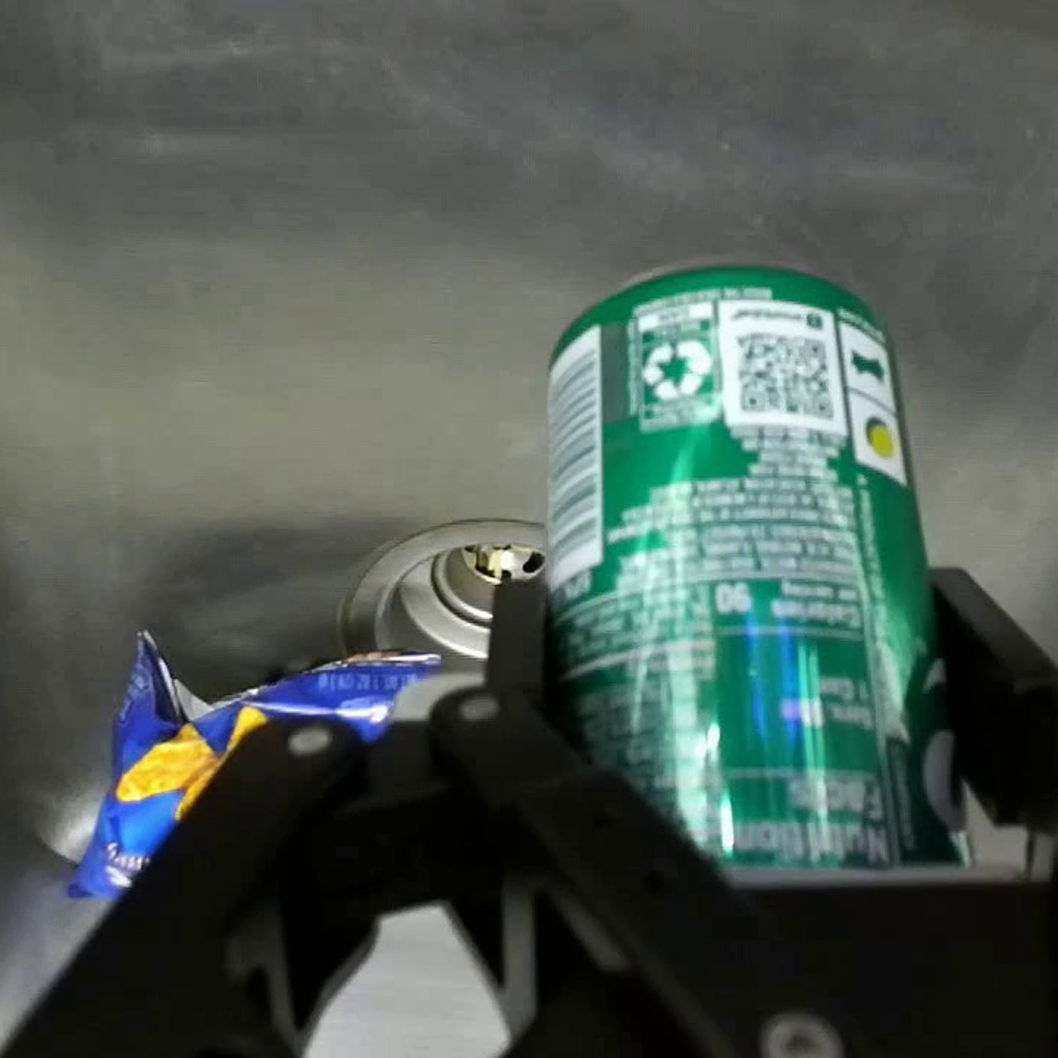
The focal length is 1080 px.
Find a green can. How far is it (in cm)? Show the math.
Position in the image: (736, 559)
Endpoints: (552, 603), (925, 552)
Apparent size = √((925 - 552)² + (603 - 552)²) = 376 px
Real size ≈ 5.2 cm
Depth = focal length · real size / apparent size = 1080 · 5.2 / 376 = 14.9 cm
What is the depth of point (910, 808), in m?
0.128
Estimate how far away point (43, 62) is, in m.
0.250
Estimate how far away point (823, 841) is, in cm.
12.3
